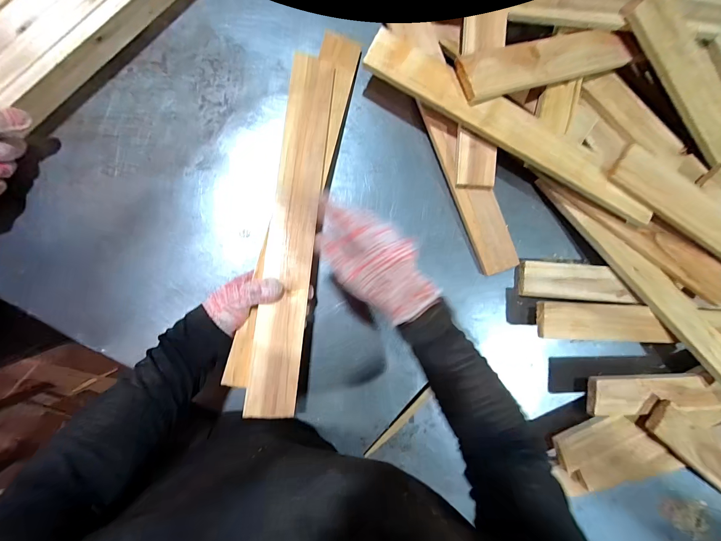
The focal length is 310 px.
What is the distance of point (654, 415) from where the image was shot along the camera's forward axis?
521mm

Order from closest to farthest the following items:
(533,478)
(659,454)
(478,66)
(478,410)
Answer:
(533,478) → (478,410) → (478,66) → (659,454)

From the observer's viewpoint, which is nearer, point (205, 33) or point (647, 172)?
point (205, 33)

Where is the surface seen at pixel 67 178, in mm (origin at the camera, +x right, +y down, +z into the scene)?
(-405, -127, 432)

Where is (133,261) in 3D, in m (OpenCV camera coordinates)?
(-0.326, -0.012, 0.448)

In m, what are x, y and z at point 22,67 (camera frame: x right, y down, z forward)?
(-0.409, -0.245, 0.378)

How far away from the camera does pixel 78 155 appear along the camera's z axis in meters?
0.436

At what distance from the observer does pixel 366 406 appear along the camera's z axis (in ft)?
1.658

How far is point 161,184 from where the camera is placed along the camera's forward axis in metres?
0.458

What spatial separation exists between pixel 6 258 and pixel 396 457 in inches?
24.45

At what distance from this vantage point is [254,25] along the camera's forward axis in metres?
0.476

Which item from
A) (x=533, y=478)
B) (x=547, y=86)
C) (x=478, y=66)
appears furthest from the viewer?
(x=547, y=86)

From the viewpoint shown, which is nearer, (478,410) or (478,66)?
(478,410)

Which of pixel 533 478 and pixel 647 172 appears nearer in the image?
pixel 533 478

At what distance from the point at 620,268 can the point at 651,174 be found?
0.564ft

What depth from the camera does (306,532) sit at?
0.556 ft

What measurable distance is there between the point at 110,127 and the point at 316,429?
0.536m

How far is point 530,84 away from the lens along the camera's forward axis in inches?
18.53

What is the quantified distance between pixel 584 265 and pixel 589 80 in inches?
12.30

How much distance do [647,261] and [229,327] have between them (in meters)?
0.671

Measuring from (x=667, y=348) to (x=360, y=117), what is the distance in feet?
2.412

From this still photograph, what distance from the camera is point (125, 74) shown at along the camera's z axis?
446 millimetres

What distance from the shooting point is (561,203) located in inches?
21.55
